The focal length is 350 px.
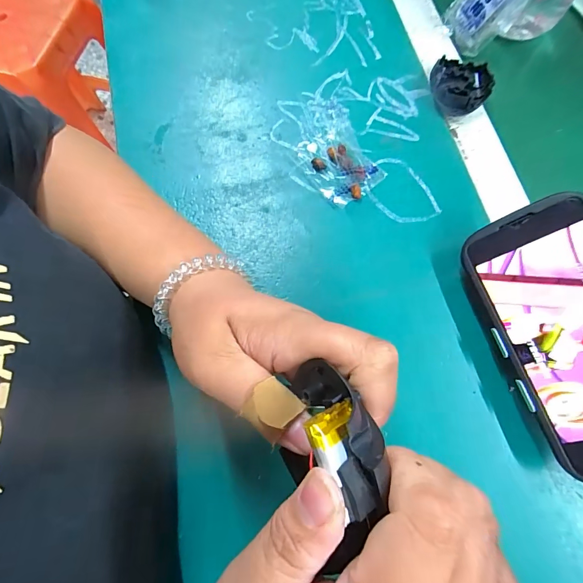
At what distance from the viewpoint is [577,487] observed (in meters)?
0.238

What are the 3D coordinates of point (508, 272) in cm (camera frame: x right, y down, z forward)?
(15.2, -1.3, 24.8)

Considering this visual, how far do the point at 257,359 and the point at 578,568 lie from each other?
0.259m

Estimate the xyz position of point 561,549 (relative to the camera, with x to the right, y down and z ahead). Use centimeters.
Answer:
(17.4, 16.7, 22.8)

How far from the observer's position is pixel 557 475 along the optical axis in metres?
0.240

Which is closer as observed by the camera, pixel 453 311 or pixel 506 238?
pixel 506 238

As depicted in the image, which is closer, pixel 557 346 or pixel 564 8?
pixel 557 346

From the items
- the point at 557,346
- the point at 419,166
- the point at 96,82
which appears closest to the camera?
the point at 557,346

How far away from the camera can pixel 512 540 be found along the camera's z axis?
22.9 centimetres

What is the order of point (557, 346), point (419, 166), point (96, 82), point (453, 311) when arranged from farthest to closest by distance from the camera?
point (96, 82), point (419, 166), point (453, 311), point (557, 346)

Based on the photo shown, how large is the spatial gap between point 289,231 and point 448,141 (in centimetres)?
16.9

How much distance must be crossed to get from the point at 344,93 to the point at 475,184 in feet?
0.487

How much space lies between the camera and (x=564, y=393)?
22.5cm

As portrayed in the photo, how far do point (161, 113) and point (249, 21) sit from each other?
5.61 inches

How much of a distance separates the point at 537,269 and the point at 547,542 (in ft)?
0.584

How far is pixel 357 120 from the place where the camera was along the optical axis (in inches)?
12.79

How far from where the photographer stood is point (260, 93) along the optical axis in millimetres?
334

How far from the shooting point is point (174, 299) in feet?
0.612

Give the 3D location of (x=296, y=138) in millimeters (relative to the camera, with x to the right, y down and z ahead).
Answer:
(4, -140, 322)

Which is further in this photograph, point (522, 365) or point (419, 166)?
point (419, 166)

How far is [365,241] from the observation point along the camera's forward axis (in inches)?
11.52

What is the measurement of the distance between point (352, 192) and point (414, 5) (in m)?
0.239

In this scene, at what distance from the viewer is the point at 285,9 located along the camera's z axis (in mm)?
366
